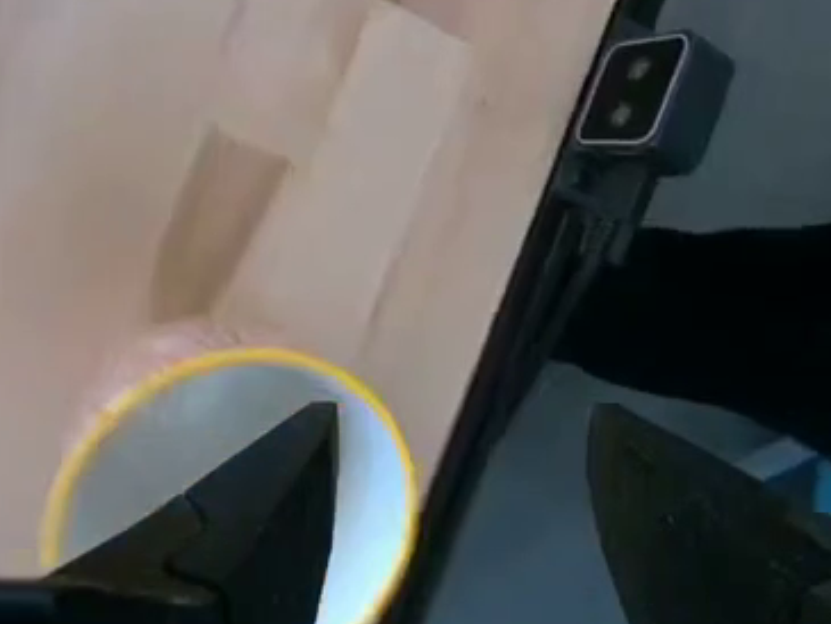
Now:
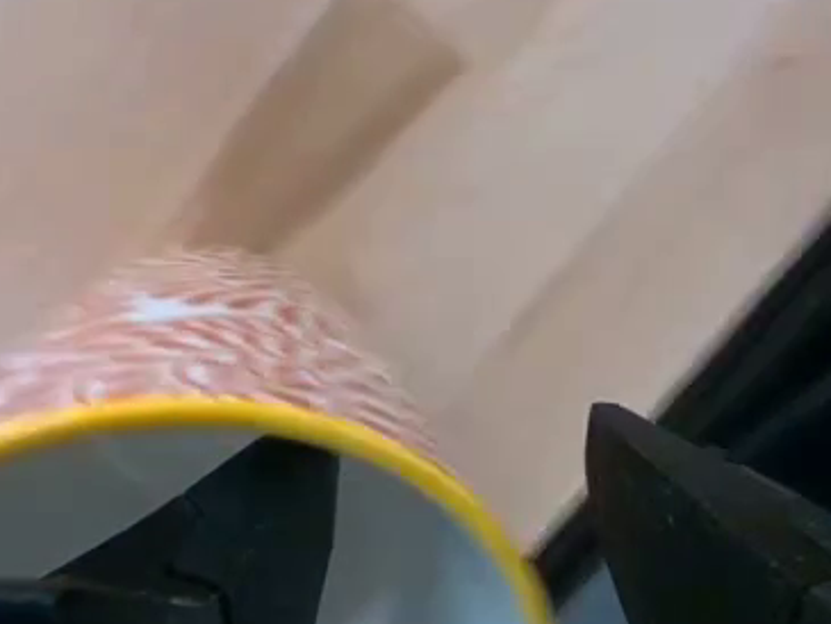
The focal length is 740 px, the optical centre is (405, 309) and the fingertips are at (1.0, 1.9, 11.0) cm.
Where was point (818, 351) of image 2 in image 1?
[569, 266]
